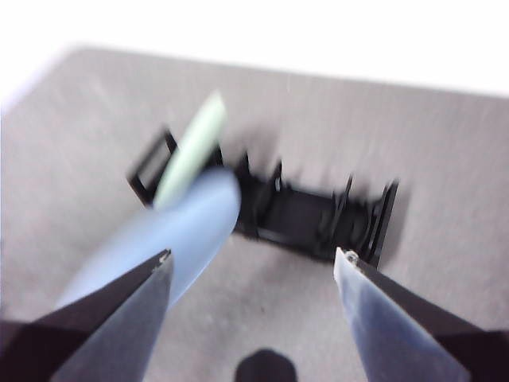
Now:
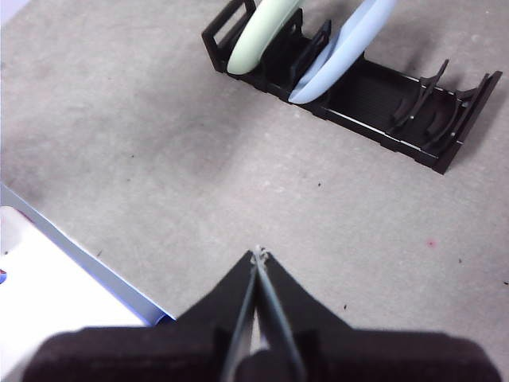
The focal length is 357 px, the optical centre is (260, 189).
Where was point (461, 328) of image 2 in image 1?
out of view
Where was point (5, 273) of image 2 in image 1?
out of view
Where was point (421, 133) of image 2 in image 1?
[345, 243]
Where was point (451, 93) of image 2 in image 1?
[362, 205]
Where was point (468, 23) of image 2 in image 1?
[363, 140]
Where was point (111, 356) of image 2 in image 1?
on the gripper
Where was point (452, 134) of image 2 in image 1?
[370, 243]
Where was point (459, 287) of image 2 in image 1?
out of view
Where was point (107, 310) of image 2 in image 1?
out of view
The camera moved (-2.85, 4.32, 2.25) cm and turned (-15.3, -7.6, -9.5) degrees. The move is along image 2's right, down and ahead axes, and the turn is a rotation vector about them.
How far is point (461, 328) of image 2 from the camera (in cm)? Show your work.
In image 1: out of view, so can't triangulate
Depth ≈ 41.0 cm
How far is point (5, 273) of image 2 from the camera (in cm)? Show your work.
In image 1: out of view, so can't triangulate
Depth ≈ 52.3 cm
